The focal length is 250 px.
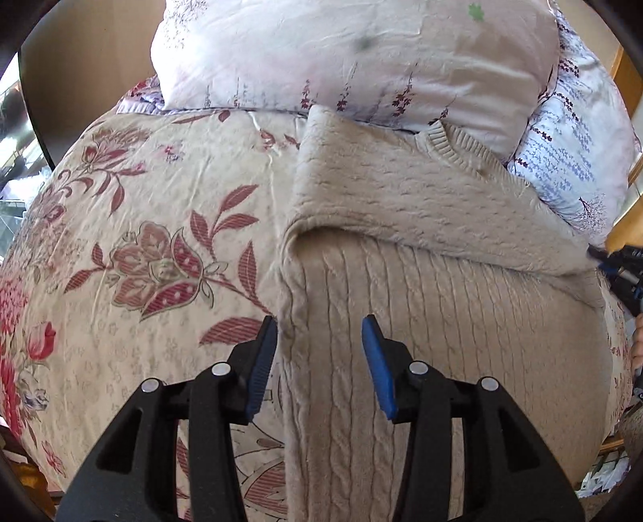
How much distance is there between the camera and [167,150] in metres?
0.198

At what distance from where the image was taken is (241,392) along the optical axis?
68 mm

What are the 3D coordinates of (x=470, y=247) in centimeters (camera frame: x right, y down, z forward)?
(13.0, -1.3, 18.4)

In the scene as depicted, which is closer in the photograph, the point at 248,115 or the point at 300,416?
the point at 300,416

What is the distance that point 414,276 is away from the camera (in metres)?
0.157

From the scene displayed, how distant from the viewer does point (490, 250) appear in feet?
0.614

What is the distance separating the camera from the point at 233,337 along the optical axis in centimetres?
12.7

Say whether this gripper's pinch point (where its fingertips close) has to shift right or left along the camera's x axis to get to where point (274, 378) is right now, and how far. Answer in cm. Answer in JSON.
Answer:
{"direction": "left", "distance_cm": 2.4}

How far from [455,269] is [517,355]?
0.090 metres

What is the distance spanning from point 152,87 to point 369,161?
386 mm

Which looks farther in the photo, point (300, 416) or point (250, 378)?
point (300, 416)

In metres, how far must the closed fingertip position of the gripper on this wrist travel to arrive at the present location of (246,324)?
0.041

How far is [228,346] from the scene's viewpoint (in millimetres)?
124

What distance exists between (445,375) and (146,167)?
300mm

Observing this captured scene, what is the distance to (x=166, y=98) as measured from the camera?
212 millimetres

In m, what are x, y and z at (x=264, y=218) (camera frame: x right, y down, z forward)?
(-0.039, -0.032, 0.171)

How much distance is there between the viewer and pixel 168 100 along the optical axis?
215 millimetres

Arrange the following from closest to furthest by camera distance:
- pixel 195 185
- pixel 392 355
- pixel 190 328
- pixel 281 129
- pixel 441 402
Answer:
pixel 441 402, pixel 392 355, pixel 190 328, pixel 195 185, pixel 281 129

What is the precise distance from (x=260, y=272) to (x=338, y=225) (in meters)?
0.058

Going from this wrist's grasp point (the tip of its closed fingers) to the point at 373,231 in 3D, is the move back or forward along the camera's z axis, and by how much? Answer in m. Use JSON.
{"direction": "forward", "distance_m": 0.032}

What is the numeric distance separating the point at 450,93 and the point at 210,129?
265mm

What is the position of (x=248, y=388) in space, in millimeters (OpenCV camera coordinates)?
(-23, 41, 70)

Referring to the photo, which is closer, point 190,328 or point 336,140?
point 190,328

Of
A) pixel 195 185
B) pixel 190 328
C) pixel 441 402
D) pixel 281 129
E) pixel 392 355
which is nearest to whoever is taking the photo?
pixel 441 402

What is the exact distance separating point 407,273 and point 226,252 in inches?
4.73

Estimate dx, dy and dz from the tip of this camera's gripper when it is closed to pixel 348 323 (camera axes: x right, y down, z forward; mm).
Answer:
(16, -1, 3)

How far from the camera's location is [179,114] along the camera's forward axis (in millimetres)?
234
